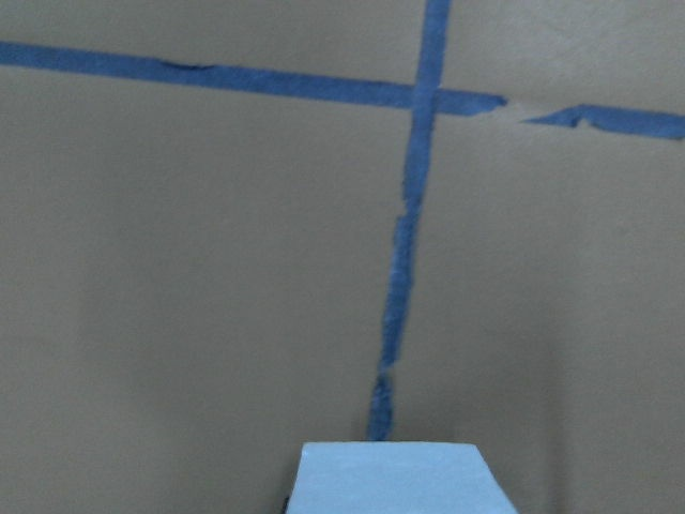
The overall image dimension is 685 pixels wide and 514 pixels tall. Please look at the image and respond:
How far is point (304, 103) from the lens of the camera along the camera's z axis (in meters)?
0.200

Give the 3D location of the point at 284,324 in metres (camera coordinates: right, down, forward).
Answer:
(-0.023, 0.027, 0.194)

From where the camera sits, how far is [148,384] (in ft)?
0.637

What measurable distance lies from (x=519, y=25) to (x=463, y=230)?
0.087 metres

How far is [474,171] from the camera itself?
195mm

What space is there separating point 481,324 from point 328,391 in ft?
0.211

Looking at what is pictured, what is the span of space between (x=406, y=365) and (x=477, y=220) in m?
0.063

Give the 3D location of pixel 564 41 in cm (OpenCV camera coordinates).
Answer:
(8.8, -8.6, 19.8)

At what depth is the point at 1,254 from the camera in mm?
201

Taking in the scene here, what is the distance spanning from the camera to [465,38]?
0.200 metres

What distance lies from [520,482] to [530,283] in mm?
75

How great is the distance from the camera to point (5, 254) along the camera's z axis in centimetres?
20.1

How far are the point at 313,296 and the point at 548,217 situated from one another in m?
0.097

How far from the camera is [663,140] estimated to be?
19.3cm

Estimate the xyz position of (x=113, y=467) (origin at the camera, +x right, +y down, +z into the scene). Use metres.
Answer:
(-0.090, 0.083, 0.192)

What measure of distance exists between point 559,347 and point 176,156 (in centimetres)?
16.8

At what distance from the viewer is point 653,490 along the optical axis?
0.184 meters

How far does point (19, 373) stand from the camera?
197mm
